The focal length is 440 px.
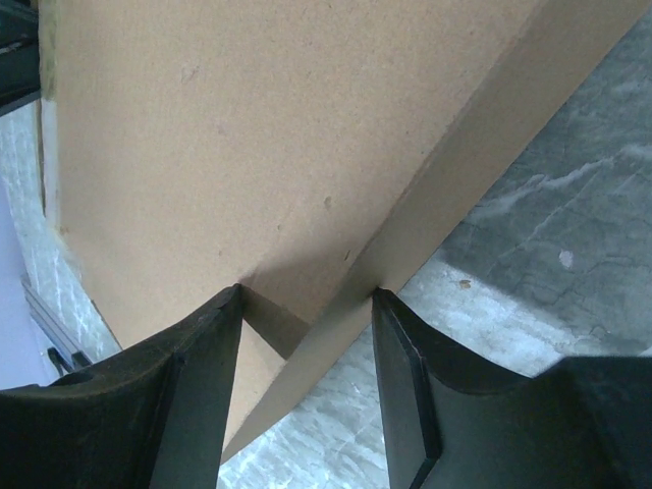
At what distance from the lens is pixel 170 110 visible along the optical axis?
0.140m

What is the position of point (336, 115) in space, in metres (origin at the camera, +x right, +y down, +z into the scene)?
(0.002, -0.028, 0.096)

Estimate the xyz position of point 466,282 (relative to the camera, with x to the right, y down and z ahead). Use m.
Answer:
(0.051, 0.014, 0.159)

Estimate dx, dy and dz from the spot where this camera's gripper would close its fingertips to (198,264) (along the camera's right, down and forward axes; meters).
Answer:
(-0.041, -0.011, 0.010)

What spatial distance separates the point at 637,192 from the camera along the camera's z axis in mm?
116

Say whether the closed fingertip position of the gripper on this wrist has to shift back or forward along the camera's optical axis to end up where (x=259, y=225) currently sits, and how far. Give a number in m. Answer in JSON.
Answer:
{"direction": "back", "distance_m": 0.022}

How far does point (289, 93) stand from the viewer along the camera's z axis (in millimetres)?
103

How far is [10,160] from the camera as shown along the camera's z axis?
526mm

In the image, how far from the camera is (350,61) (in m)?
0.089

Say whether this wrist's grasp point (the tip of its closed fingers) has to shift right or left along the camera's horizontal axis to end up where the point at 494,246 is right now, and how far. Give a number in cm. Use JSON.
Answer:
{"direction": "right", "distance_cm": 6.2}

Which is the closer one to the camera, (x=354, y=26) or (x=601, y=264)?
(x=354, y=26)

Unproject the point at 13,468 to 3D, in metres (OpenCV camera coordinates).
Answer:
(-0.032, 0.023, 0.045)

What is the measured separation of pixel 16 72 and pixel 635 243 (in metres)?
0.259

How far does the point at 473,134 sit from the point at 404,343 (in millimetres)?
45

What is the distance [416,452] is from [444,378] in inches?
0.60

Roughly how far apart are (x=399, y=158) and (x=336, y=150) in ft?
0.054

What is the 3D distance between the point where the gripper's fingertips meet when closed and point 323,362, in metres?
0.049

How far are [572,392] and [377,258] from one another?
0.261 feet

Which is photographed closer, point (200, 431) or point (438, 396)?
point (438, 396)

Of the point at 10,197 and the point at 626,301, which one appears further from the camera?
the point at 10,197

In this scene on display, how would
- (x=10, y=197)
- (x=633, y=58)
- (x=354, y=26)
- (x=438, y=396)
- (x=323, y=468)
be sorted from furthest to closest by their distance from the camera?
(x=10, y=197), (x=323, y=468), (x=633, y=58), (x=354, y=26), (x=438, y=396)

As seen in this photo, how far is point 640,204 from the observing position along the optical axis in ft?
0.382

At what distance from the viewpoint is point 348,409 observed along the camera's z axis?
0.229 m

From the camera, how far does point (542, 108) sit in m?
0.107

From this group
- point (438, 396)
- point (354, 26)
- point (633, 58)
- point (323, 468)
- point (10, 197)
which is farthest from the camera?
point (10, 197)

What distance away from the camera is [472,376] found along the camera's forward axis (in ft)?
0.244

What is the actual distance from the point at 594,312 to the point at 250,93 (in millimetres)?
118
